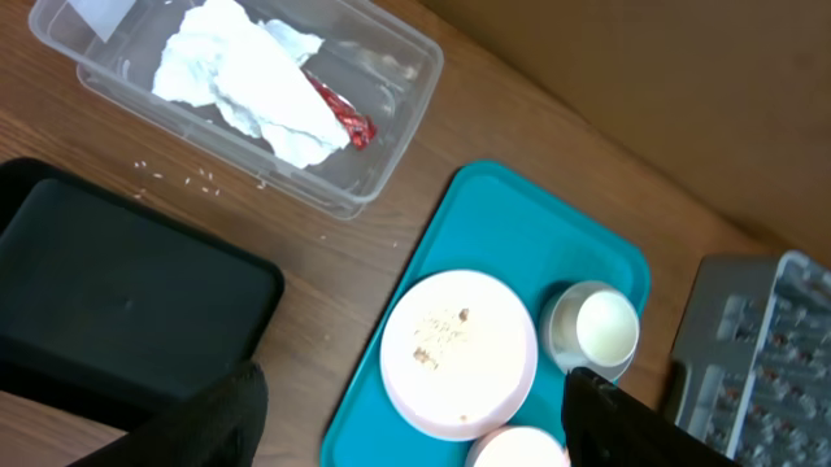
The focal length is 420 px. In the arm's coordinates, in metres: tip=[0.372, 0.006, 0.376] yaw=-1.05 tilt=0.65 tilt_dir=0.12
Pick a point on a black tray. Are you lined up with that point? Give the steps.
Black tray: at (139, 302)
Where the gripper would land if lowered vertically: (314, 311)
Offset right in the image ≈ -0.172 m
Offset up in the image ≈ 0.008 m
Image right, in the arm's axes = (cos(yaw), sin(yaw)) = (cos(-1.05), sin(-1.05)) = (0.498, -0.867)
Image up, in the arm's axes = (-sin(yaw), cos(yaw)) = (0.867, 0.498)
Move = offset right * image right + offset up * image up = -0.172 * (0.498, -0.867) + 0.008 * (0.867, 0.498) = (-0.079, 0.153) m
New position = tip + move = (0.372, 0.006) + (-0.079, 0.153) = (0.293, 0.159) m
Length of the move = sqrt((-0.079)^2 + 0.153^2) = 0.172 m
Lined up (within 0.02 m)? 0.172 >= 0.02, so no
